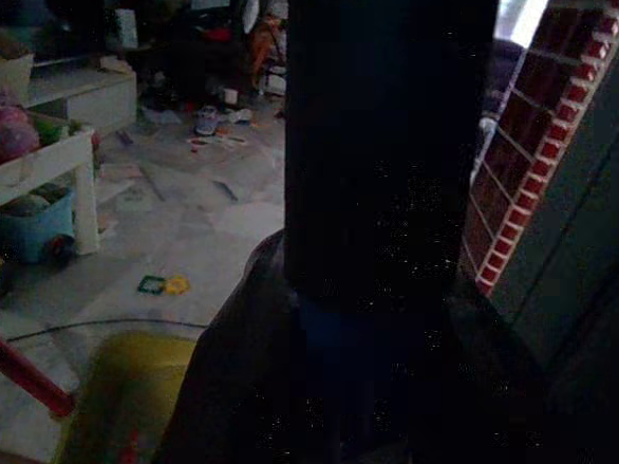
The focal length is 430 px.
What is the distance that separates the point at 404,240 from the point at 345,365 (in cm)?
2.1

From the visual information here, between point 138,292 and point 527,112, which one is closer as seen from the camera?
point 527,112

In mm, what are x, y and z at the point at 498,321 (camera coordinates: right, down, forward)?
(29, 14, 65)

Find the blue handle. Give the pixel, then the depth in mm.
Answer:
[363,339], 62 mm

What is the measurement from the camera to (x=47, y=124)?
1.080 meters

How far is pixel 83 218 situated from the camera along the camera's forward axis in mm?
1243

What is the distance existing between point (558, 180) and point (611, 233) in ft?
0.262

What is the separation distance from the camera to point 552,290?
496 mm

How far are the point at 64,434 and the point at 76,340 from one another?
2.162 ft

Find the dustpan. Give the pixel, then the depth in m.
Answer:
[128,397], 0.548 m

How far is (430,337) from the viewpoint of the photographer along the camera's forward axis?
0.204 ft

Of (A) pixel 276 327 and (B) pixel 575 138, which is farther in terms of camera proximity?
(B) pixel 575 138

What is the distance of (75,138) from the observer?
1.094 metres

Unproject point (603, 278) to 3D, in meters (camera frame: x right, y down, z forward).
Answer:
(0.323, 0.051, 0.473)

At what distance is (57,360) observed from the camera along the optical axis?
0.972 meters

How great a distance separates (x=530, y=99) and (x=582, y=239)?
0.177 meters

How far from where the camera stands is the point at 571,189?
1.432ft

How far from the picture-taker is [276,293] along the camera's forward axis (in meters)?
0.065

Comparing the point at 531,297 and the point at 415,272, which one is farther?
the point at 531,297
